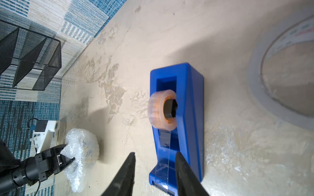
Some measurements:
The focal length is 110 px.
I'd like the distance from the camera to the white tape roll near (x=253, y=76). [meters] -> 0.142 m, roughly.
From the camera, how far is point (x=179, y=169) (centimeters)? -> That's 7.9 cm.
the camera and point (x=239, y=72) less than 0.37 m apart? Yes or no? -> Yes.
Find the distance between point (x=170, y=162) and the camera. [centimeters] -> Its depth is about 15.0 cm.
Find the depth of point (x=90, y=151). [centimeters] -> Roughly 27.8 cm from the viewpoint.
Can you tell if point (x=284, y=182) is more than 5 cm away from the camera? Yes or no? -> Yes.
